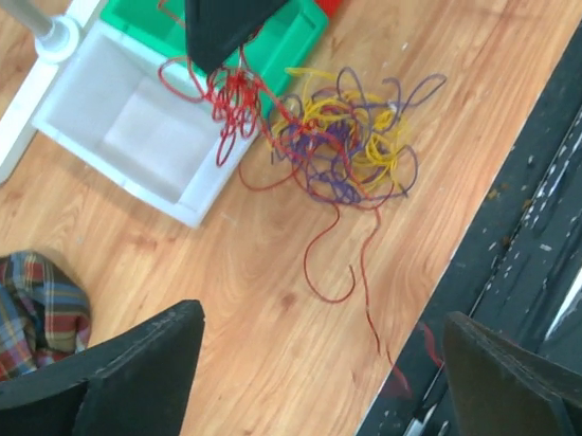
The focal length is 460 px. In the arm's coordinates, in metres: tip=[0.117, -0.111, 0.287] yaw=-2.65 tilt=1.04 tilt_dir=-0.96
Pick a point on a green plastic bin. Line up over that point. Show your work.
Green plastic bin: pixel (282, 47)
Going straight down, the gripper lands at: (386, 324)
Gap right in the picture: about -0.093 m
Gap up in the picture: about 0.256 m
Picture right, in the arm's axes = (cos(yaw), sin(yaw)) = (cos(-2.65), sin(-2.65)) = (-0.882, -0.472)
Picture up, in the arm's axes = (-sin(yaw), cos(yaw)) = (0.472, -0.882)
Move = gap right * picture right + gap up * picture up = -0.093 * (-0.882, -0.472) + 0.256 * (0.472, -0.882) = (0.203, -0.182) m
Target = tip + move = (0.117, -0.111) + (0.203, -0.182) = (0.320, -0.293) m
Length of the move = sqrt(0.203^2 + (-0.182)^2) = 0.273 m
Lined up to begin with (within 0.02 m)? 0.273 >= 0.02, so no
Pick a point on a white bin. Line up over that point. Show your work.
White bin: pixel (144, 134)
Going straight down, the gripper lands at: (386, 324)
Gap right in the picture: about -0.261 m
Gap up in the picture: about 0.201 m
Picture right, in the arm's axes = (cos(yaw), sin(yaw)) = (cos(-2.65), sin(-2.65)) = (-0.882, -0.472)
Picture up, in the arm's axes = (-sin(yaw), cos(yaw)) = (0.472, -0.882)
Move = gap right * picture right + gap up * picture up = -0.261 * (-0.882, -0.472) + 0.201 * (0.472, -0.882) = (0.325, -0.054) m
Target = tip + move = (0.117, -0.111) + (0.325, -0.054) = (0.442, -0.165) m
Length of the move = sqrt(0.325^2 + (-0.054)^2) = 0.329 m
Lined up to begin with (within 0.02 m)? 0.329 >= 0.02, so no
